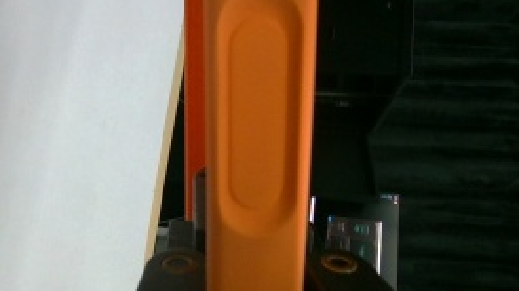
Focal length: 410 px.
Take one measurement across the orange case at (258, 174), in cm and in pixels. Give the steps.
True size ≈ 1.3 cm
Endpoints: (208, 174), (307, 174)
Size in pixels = 307 - 208 = 99 px
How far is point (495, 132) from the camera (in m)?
2.020
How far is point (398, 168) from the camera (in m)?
2.034
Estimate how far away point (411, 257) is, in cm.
196.5
